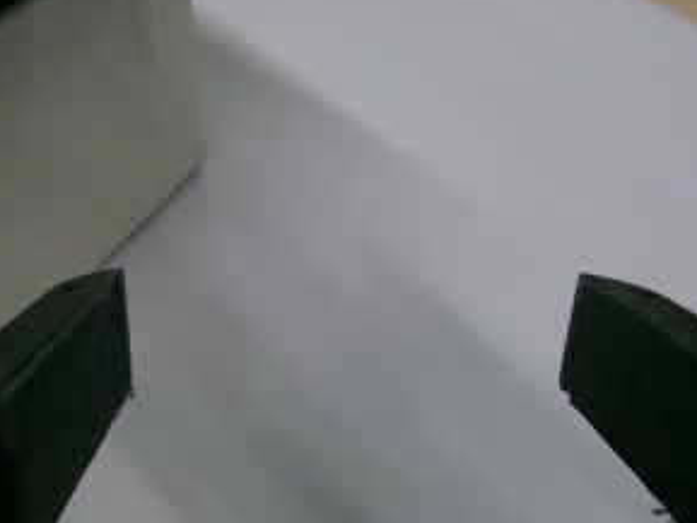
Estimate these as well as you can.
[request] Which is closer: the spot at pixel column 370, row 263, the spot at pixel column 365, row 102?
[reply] spot at pixel column 370, row 263
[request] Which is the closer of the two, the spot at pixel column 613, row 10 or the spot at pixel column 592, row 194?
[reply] spot at pixel column 592, row 194
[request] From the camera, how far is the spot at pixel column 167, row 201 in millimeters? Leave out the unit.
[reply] 206
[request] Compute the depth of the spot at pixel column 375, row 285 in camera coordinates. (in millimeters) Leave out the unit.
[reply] 203
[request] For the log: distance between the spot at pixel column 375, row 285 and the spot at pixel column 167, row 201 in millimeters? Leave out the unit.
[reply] 89
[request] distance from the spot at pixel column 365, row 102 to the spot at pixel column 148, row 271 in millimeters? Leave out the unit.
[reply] 126
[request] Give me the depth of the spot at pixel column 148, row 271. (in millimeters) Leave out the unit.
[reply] 191
